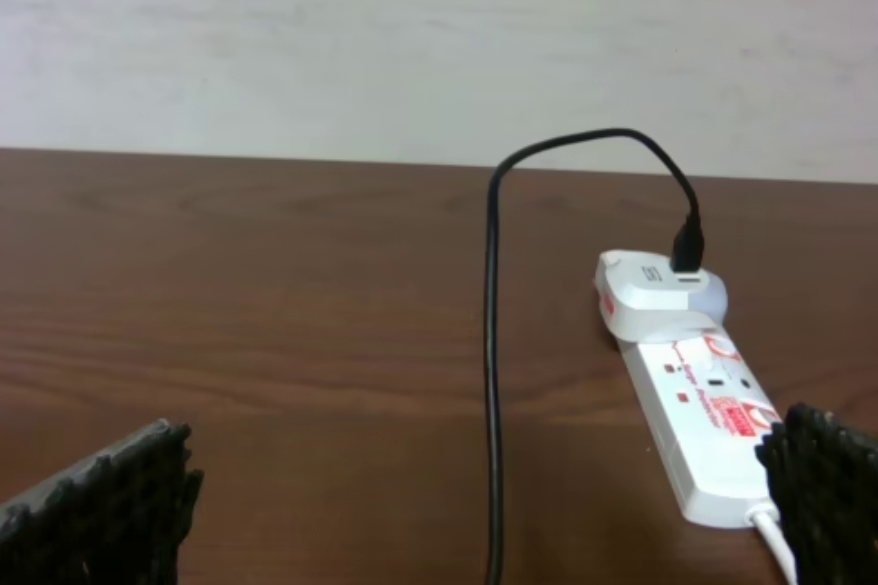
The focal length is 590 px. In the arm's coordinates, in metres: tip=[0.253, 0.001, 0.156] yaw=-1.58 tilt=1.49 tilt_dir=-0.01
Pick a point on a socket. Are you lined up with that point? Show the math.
Socket: at (706, 431)
Where the gripper would land if lowered straight down: below the picture
Gap right in the picture ≈ 0.124 m
Gap up in the picture ≈ 0.144 m
Picture right, in the arm's axes = (cos(yaw), sin(yaw)) = (cos(-1.58), sin(-1.58)) = (-0.009, -1.000)
Picture up, in the arm's axes = (-sin(yaw), cos(yaw)) = (1.000, -0.009)
Move = gap right × picture right + gap up × picture up = 0.124 × (-0.009, -1.000) + 0.144 × (1.000, -0.009) = (0.143, -0.125) m
Target = tip + move = (0.253, 0.001) + (0.143, -0.125) = (0.396, -0.124) m
Distance to move = √(0.143² + (-0.125)²) = 0.190 m
Lined up (within 0.02 m)? 0.190 ≥ 0.02, so no
